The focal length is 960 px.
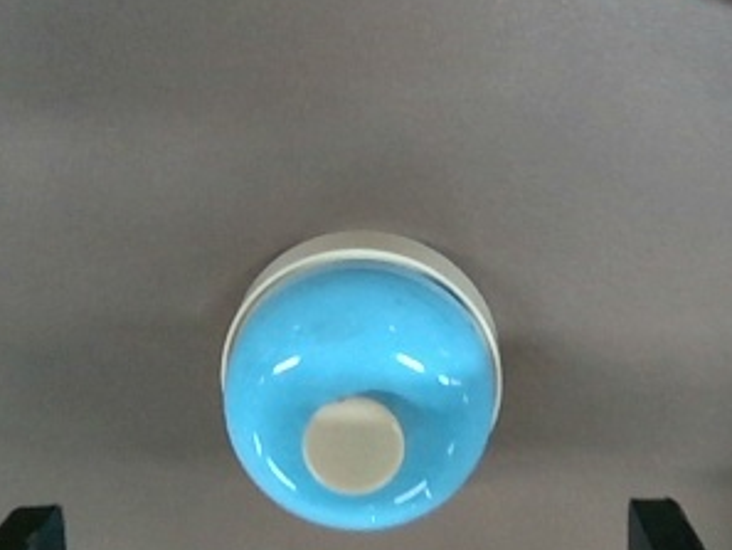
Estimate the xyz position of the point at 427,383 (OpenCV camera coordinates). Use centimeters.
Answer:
(1.3, 2.1, 19.5)

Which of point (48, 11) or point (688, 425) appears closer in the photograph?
point (48, 11)

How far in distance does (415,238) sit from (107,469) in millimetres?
97

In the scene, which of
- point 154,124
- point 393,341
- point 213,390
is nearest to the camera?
point 393,341

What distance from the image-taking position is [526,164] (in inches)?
8.34

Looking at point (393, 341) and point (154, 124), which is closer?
point (393, 341)

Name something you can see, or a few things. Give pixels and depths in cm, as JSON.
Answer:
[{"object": "blue bell", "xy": [358, 381], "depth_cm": 19.3}]

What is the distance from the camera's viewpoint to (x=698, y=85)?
0.203m

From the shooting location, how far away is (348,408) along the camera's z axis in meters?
0.191

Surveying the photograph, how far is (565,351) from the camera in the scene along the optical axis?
226 millimetres

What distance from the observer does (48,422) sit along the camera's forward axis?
0.794ft

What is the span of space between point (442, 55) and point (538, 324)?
2.63 inches

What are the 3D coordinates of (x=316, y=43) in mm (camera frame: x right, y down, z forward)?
(-11, -51, 206)

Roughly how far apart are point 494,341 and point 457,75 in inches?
2.36

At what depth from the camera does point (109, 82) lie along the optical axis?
0.212 metres

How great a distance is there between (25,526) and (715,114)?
0.516 feet

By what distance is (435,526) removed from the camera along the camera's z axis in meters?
0.244

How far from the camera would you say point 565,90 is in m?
0.205
